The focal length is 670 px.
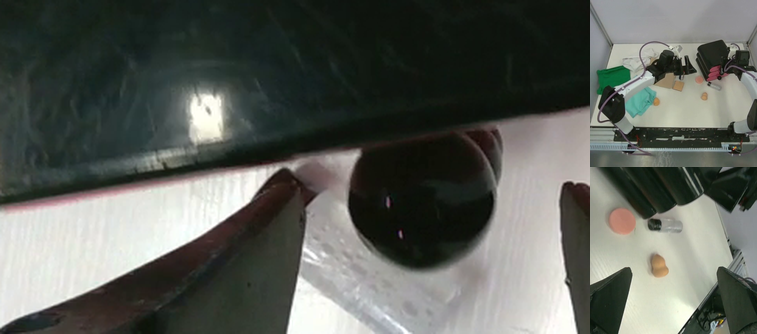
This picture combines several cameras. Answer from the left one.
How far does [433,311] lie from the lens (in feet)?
0.862

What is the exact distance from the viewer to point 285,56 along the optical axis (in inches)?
4.41

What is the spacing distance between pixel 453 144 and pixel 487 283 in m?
0.161

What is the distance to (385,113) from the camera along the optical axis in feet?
0.356

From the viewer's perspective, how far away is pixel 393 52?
106mm

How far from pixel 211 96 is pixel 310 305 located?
0.207 m

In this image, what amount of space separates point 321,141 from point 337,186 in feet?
0.598

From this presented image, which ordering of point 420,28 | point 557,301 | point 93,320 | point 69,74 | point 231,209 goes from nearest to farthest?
point 93,320 → point 420,28 → point 69,74 → point 557,301 → point 231,209

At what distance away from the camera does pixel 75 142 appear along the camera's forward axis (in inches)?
5.02

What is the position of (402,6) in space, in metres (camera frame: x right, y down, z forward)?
(0.017, -0.025, 0.105)

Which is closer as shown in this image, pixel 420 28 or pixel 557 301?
pixel 420 28

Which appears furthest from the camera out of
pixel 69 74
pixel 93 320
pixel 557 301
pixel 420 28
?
pixel 557 301

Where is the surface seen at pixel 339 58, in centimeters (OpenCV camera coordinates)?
(0.7, -1.8, 10.9)

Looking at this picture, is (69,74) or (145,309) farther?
(69,74)

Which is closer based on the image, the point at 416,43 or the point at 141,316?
the point at 141,316

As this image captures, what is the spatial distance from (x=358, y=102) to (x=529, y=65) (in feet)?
0.092

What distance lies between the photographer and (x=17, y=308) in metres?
0.355

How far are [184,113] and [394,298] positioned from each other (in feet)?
0.554

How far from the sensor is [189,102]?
119mm

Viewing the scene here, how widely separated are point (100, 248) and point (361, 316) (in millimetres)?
130

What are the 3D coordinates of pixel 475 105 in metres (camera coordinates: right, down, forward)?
(0.029, -0.010, 0.104)

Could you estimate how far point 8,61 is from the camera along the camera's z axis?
128mm

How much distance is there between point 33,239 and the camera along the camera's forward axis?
349 mm
